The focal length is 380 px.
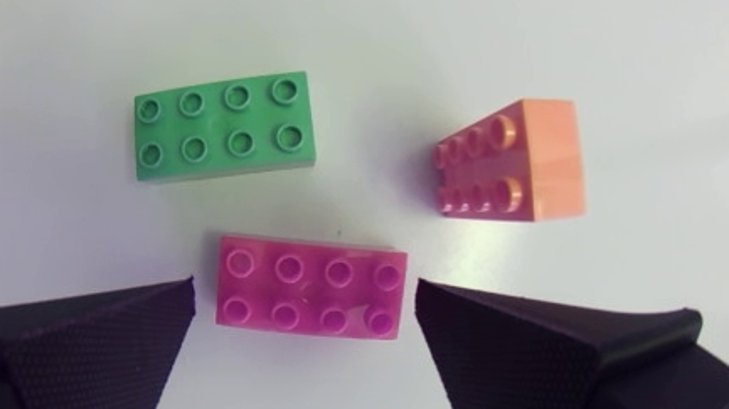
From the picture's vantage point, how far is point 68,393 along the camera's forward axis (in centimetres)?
4.6

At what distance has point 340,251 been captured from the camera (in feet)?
0.408

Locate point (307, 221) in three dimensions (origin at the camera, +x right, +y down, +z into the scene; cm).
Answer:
(-2.1, 0.6, 14.3)

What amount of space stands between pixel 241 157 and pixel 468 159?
0.242ft

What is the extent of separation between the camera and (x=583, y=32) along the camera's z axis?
0.546ft

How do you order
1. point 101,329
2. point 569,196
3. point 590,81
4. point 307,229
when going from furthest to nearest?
point 590,81 → point 307,229 → point 569,196 → point 101,329

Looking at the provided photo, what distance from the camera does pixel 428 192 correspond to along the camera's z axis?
0.150 metres

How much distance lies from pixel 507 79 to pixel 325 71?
0.265 ft

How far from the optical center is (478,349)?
0.083 meters

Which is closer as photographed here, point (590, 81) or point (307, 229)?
point (307, 229)

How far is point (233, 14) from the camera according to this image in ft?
0.456

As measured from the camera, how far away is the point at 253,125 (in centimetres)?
12.1

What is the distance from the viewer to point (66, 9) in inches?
4.94

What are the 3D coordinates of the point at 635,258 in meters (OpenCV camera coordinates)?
(0.149, 0.030, 0.169)

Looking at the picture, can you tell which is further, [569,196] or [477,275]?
[477,275]

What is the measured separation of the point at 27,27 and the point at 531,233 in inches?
10.37

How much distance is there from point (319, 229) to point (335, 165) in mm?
25

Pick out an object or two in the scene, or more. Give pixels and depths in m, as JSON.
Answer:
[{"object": "long red brick", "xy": [310, 286], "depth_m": 0.123}]
